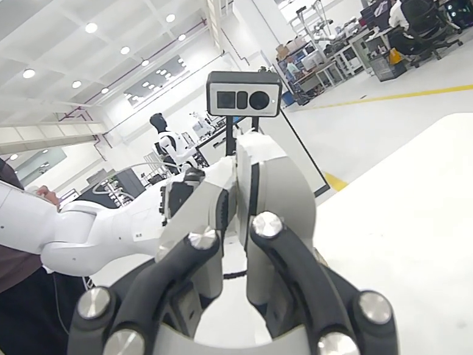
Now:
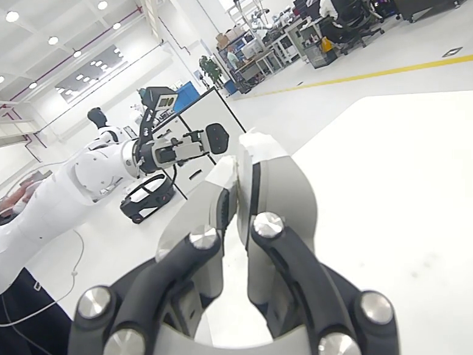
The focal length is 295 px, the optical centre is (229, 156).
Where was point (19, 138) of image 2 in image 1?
[89, 137]
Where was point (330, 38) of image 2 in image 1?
[399, 50]
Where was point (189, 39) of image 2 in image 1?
[250, 50]
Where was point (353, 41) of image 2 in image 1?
[426, 53]
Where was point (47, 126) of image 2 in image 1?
[114, 128]
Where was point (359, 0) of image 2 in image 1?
[434, 9]
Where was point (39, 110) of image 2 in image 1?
[109, 113]
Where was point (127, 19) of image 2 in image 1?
[192, 31]
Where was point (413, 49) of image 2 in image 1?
out of view
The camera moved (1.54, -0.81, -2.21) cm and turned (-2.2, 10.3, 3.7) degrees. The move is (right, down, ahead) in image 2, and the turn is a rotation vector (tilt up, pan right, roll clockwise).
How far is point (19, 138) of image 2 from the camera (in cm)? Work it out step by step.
Same point in image 1: (89, 137)
Lens distortion: too large to triangulate
Estimated depth ≈ 672.0 cm
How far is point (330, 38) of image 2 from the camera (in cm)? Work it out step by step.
Same point in image 1: (399, 50)
Lens distortion: small
Without the rotation = (399, 50) rotated by (2.2, -10.3, -3.7) degrees = (329, 38)
Parallax in x = 329 − 330 = -1 px, too small to triangulate
Estimated depth ≈ 510.9 cm
